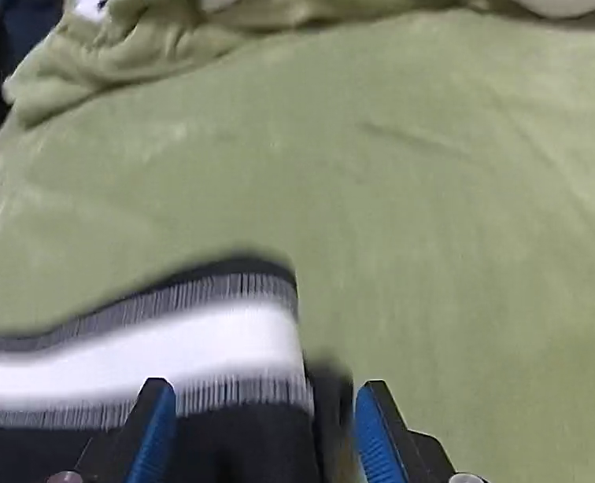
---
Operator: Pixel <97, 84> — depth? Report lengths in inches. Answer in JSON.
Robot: {"value_in": 26.1}
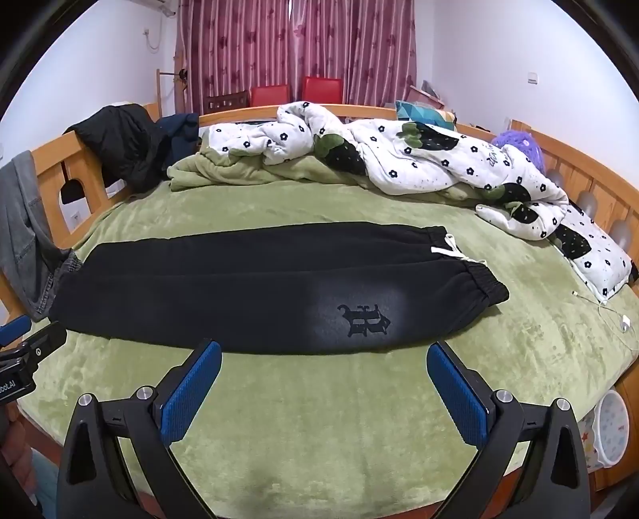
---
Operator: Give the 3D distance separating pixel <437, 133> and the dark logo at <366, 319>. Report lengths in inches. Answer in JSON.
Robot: {"value_in": 28.9}
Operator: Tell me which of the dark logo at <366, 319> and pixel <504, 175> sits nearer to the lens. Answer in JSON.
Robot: {"value": "dark logo at <366, 319>"}
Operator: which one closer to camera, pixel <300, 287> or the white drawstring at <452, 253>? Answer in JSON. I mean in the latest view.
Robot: {"value": "pixel <300, 287>"}
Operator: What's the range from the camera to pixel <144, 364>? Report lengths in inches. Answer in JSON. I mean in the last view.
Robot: {"value_in": 10.7}
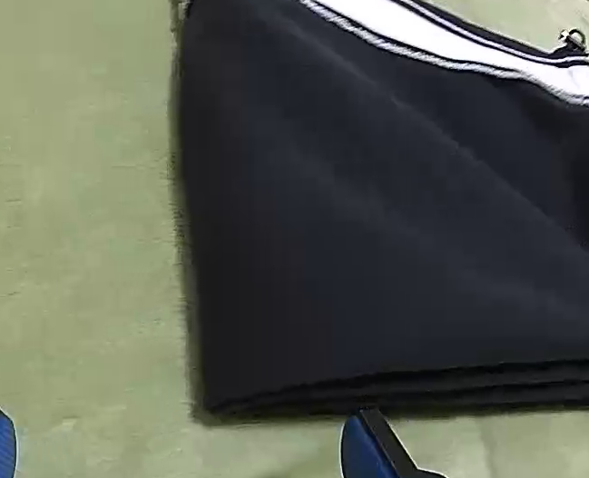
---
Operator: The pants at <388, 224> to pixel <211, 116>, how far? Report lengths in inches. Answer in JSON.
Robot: {"value_in": 2.8}
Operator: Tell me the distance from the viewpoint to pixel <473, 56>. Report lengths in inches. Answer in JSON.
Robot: {"value_in": 11.4}
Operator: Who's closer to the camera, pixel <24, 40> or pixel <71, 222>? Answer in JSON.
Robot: {"value": "pixel <71, 222>"}
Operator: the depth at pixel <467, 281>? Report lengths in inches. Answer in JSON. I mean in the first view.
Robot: {"value_in": 9.6}
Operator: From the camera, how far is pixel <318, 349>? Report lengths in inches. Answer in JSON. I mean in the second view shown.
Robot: {"value_in": 12.3}
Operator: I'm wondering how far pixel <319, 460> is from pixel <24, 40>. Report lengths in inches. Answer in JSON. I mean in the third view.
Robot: {"value_in": 7.9}
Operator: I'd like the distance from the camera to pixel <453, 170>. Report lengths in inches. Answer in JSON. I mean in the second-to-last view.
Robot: {"value_in": 26.0}
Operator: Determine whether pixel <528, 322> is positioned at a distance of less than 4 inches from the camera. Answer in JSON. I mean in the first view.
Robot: {"value": false}
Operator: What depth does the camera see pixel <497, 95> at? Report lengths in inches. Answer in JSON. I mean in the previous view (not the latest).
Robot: {"value_in": 41.1}
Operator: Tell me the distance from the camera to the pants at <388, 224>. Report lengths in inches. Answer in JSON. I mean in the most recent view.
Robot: {"value_in": 7.0}
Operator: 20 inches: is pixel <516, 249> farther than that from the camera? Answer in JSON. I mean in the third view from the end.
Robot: {"value": false}
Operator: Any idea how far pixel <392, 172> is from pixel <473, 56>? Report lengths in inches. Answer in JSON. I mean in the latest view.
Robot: {"value_in": 5.4}
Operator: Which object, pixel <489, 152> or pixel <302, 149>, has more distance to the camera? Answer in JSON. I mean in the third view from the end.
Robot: {"value": "pixel <302, 149>"}
